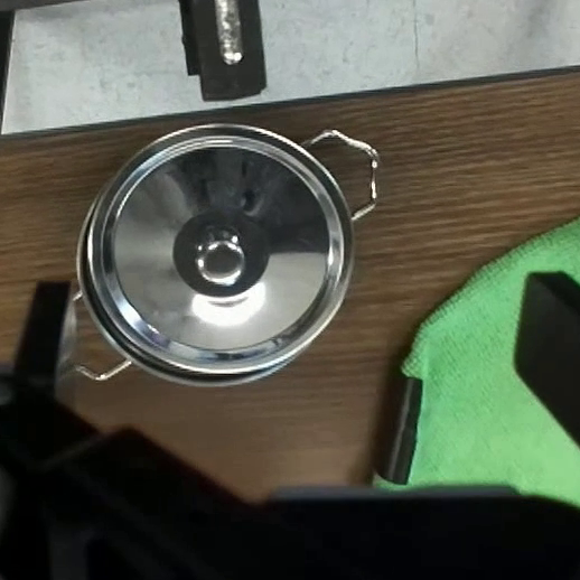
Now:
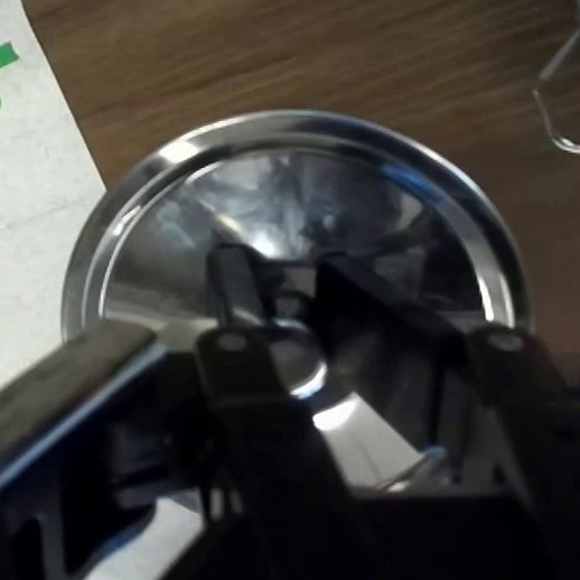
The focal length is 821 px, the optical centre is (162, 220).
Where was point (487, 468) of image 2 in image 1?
on the gripper
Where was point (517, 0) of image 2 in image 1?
hidden
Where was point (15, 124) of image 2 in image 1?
out of view
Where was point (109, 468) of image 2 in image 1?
on the gripper
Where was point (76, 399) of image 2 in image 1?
on the gripper
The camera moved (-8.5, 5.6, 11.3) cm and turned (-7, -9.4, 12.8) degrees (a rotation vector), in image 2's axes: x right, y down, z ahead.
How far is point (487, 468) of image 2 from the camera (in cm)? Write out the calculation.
Same point in image 1: it moves with the camera, so can't triangulate
Estimated depth ≈ 9.6 cm
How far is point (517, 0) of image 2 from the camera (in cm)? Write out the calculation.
Same point in image 1: hidden, so can't triangulate
Estimated depth ≈ 23.6 cm
